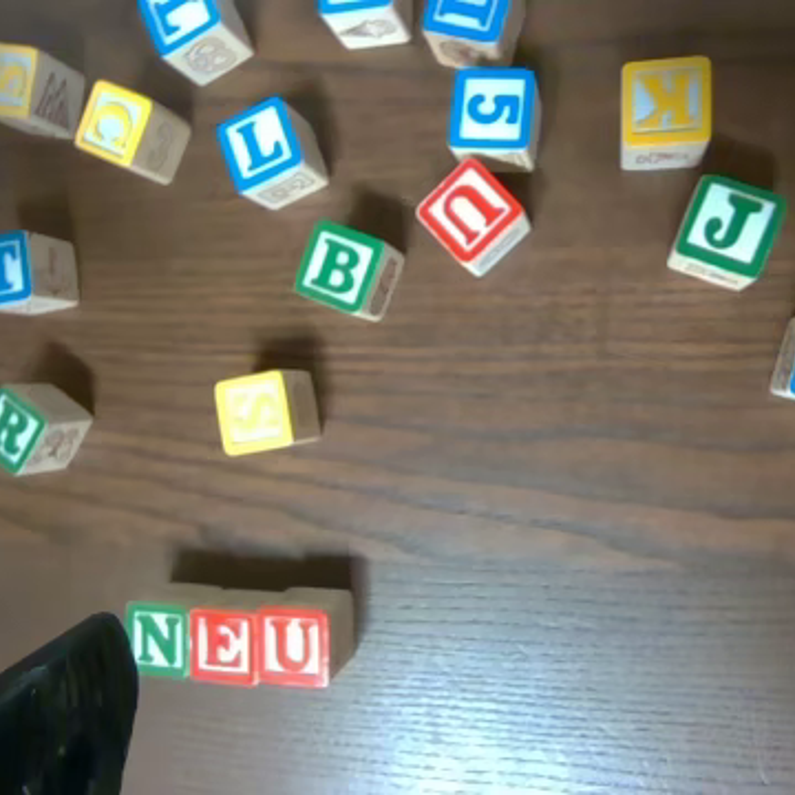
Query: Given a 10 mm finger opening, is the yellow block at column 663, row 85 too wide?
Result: yes
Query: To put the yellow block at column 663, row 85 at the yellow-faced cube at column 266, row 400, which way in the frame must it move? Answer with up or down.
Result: down
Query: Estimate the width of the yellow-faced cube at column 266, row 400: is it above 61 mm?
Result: no
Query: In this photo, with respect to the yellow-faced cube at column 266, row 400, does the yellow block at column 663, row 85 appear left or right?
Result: right
